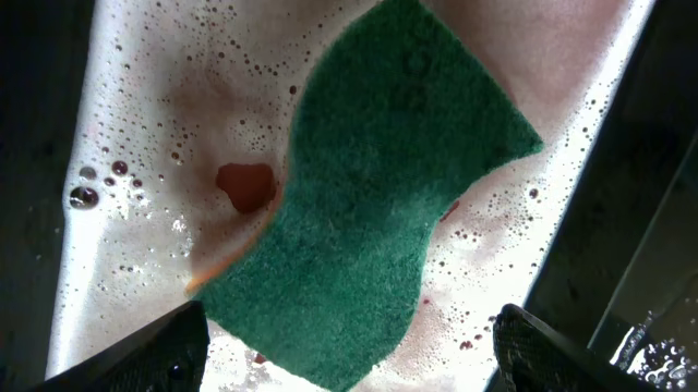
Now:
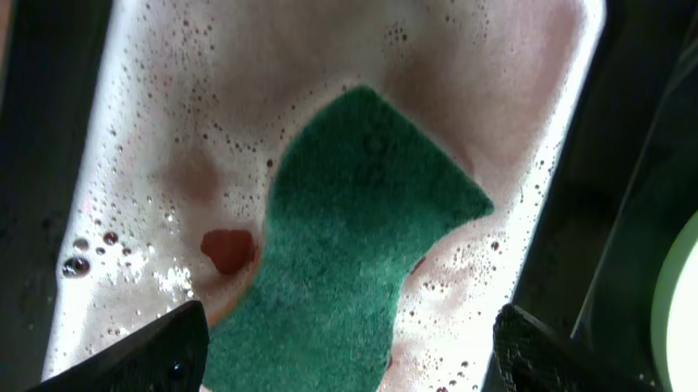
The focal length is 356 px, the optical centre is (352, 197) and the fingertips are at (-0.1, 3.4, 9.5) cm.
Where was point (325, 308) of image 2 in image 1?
[353, 248]
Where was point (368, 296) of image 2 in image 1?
[397, 239]
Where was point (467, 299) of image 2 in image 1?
[499, 251]
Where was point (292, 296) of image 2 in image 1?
[317, 235]
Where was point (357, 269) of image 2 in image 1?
[388, 207]
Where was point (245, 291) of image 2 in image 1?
[265, 229]
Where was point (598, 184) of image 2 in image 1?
[661, 122]
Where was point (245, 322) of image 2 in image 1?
[265, 262]
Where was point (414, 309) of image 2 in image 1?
[445, 259]
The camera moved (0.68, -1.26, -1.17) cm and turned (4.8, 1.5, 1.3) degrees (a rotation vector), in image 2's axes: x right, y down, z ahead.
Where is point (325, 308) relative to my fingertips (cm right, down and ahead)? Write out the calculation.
Same point in image 1: (353, 248)
Lens distortion: small
Corrected for the turn = (353, 248) rotated by (-4.8, -1.5, -1.3) degrees = (345, 279)
Disparity in y = 279 - 308 = -29 px
Pixels from centre = 279 - 197 = 82 px
Depth = (focal length * move down - pixels from centre * move ahead) / disparity = (356 * (-1.26) - 82 * (-1.17)) / (-29) = (-448.56 - (-95.94)) / (-29) = -352.62 / (-29) = 12.2 cm
Right of the camera = (x - centre x) * depth / focal length = (325 - 352) * 12.2 / 356 = -0.9 cm
Down from the camera = (y - centre y) * depth / focal length = (308 - 197) * 12.2 / 356 = 3.8 cm
Offset = (right, down, depth) - fingertips = (-0.9, 3.8, 12.2) - (-0.1, 3.4, 9.5) = (-0.8, 0.4, 2.7) cm
Between the fingers? no
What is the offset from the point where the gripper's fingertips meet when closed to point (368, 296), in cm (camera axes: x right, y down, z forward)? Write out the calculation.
Same point in image 1: (397, 239)
Lens distortion: small
Corrected for the turn = (397, 239) rotated by (-4.8, -1.5, -1.3) degrees = (389, 268)
Disparity in y = 268 - 296 = -28 px
Pixels from centre = 268 - 197 = 71 px
Depth = (focal length * move down - pixels from centre * move ahead) / disparity = (356 * (-1.26) - 71 * (-1.17)) / (-28) = (-448.56 - (-83.07)) / (-28) = -365.49 / (-28) = 13.1 cm
Right of the camera = (x - centre x) * depth / focal length = (368 - 352) * 13.1 / 356 = 0.6 cm
Down from the camera = (y - centre y) * depth / focal length = (296 - 197) * 13.1 / 356 = 3.6 cm
Offset = (right, down, depth) - fingertips = (0.6, 3.6, 13.1) - (-0.1, 3.4, 9.5) = (0.7, 0.2, 3.6) cm
Between the fingers? no
